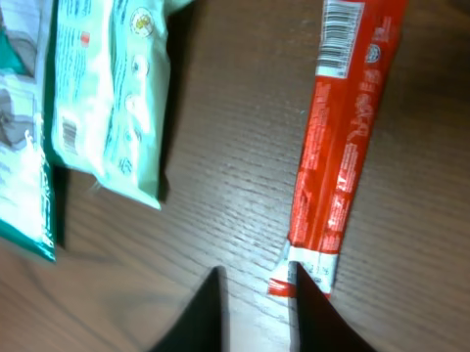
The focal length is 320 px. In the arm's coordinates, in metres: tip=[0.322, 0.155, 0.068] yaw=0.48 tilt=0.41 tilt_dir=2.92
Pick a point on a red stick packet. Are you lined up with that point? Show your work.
Red stick packet: pixel (360, 22)
Spot straight below the gripper: (293, 221)
Offset right in the picture ≈ 0.027 m
Offset up in the picture ≈ 0.092 m
Picture right, in the arm's axes = (cos(yaw), sin(yaw)) = (cos(0.48), sin(0.48)) = (0.887, 0.462)
Picture up, in the arm's axes = (-sin(yaw), cos(yaw)) = (-0.462, 0.887)
Move = offset right × picture right + offset up × picture up = 0.027 × (0.887, 0.462) + 0.092 × (-0.462, 0.887) = (-0.019, 0.094) m
New position = tip + move = (0.322, 0.155) + (-0.019, 0.094) = (0.303, 0.249) m
Distance to move = √((-0.019)² + 0.094²) = 0.096 m
Lined up (within 0.02 m)? 0.096 ≥ 0.02, so no
